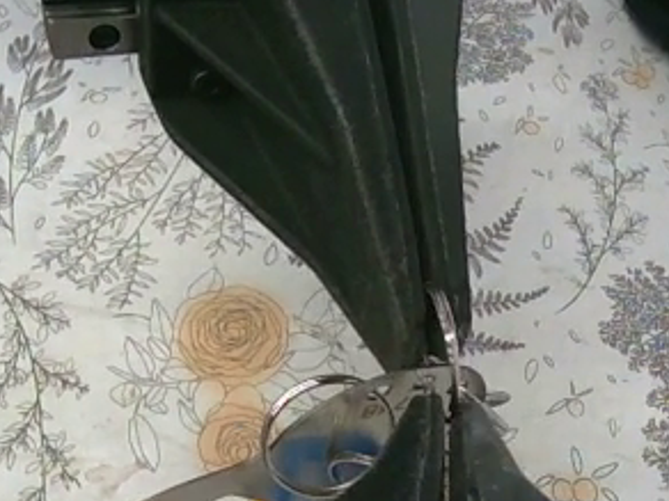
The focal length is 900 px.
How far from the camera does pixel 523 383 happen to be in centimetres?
31.7

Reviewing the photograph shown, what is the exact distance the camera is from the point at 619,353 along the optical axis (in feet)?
1.070

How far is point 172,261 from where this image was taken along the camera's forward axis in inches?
13.26

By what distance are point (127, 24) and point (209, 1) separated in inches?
1.01

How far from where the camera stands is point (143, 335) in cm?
32.0

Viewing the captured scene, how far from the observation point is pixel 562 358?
0.323m

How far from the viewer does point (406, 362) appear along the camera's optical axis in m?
0.144

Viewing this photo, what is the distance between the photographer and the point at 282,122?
0.521 feet

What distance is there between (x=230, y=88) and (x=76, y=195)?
189 millimetres

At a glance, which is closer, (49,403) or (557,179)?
(49,403)

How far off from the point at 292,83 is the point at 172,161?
8.65 inches

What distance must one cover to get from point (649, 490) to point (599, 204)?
0.123 meters

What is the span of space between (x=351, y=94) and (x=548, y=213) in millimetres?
236

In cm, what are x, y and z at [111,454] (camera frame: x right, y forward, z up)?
(-7.1, 29.6, -6.6)

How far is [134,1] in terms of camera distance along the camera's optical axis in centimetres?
18.4

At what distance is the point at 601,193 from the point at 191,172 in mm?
166

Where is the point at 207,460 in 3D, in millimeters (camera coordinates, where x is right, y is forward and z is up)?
(-41, 296, -69)

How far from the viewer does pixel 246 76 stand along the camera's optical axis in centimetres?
16.2

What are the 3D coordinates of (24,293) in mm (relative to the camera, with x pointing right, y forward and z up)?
(-106, 326, -16)
